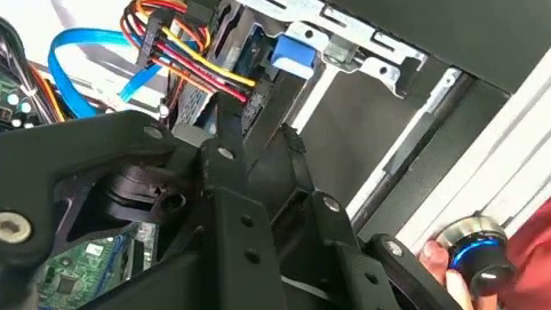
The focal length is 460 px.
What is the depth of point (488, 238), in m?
0.433
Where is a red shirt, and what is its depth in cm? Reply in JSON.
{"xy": [548, 300], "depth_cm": 63.3}
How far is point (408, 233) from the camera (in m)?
0.455
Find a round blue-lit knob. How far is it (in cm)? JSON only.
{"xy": [473, 240], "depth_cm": 43.3}
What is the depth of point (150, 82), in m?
0.346
